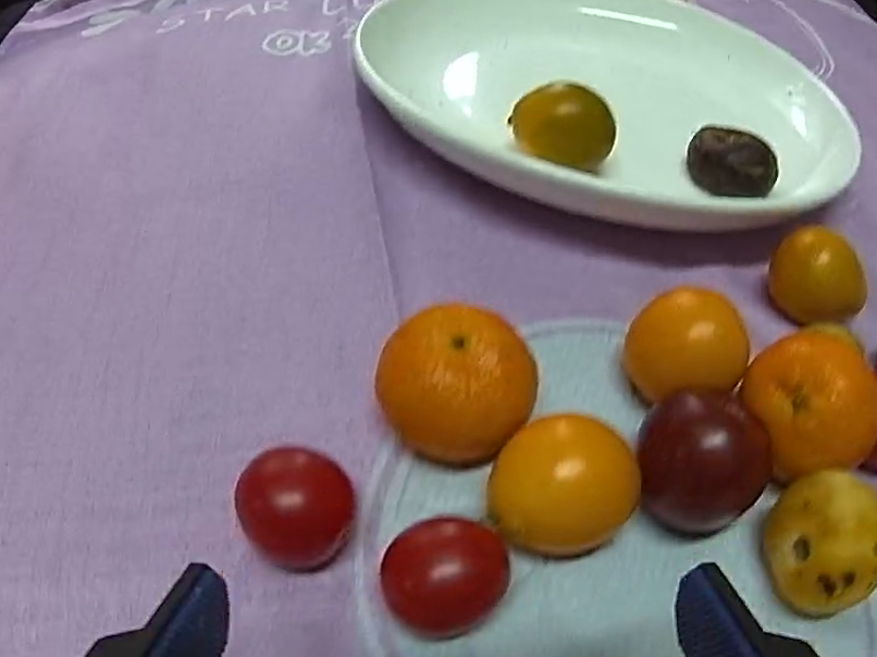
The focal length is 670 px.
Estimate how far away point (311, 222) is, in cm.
24.6
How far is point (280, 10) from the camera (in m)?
0.361
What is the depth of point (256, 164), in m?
0.267
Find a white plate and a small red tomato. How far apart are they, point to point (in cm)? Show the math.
White plate: at (446, 50), depth ≈ 32.9 cm
Small red tomato: at (295, 497), depth ≈ 15.4 cm
Offset across the image ≈ 21.2 cm
Depth offset = 32.9 - 15.4 = 17.5 cm
Total distance = √(offset across the image² + depth offset²) = √(21.2² + 17.5²) = 27.5 cm
